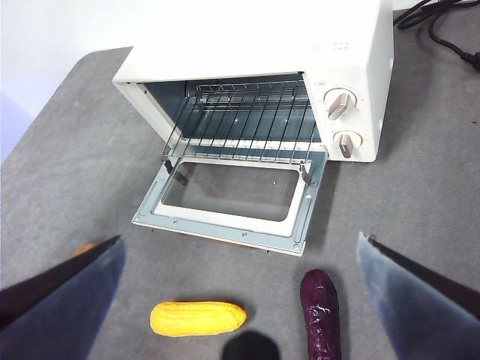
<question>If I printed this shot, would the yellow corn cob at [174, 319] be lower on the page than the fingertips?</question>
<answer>yes</answer>
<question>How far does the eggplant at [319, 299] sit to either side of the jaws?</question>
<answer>right 8.5 cm</answer>
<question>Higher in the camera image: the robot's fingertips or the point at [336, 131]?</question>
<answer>the point at [336, 131]</answer>
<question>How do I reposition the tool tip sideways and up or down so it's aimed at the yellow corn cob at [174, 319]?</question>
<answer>left 9.2 cm, then down 25.6 cm</answer>
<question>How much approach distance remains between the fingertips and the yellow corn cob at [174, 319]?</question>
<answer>22.8 cm</answer>
